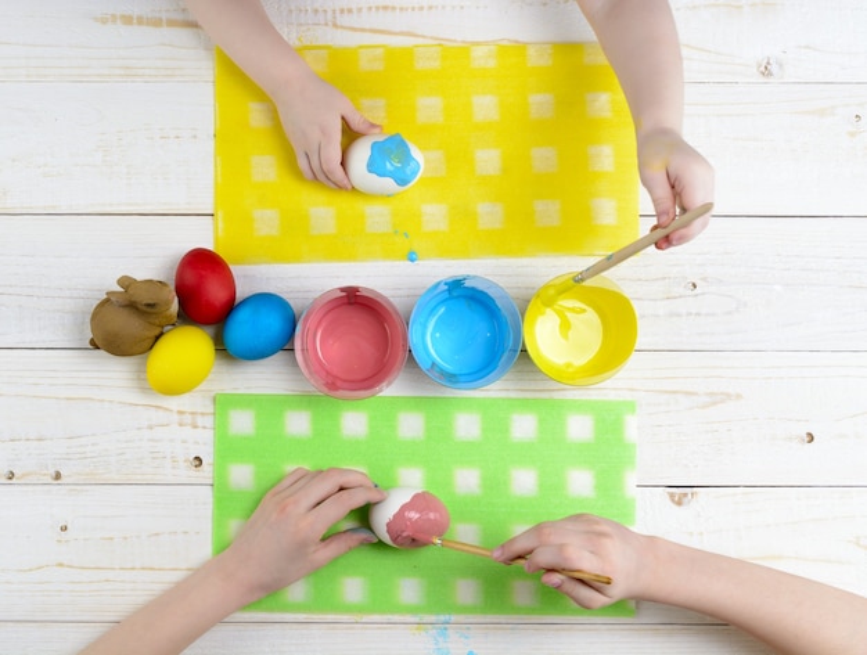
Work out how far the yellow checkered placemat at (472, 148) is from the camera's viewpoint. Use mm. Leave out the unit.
913
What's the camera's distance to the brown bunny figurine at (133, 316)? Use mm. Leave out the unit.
860
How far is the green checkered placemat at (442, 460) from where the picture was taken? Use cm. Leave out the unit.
90.1
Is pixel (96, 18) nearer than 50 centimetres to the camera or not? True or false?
false
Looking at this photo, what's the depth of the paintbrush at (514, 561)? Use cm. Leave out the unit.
84.2
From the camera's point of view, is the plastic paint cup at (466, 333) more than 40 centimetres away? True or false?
true
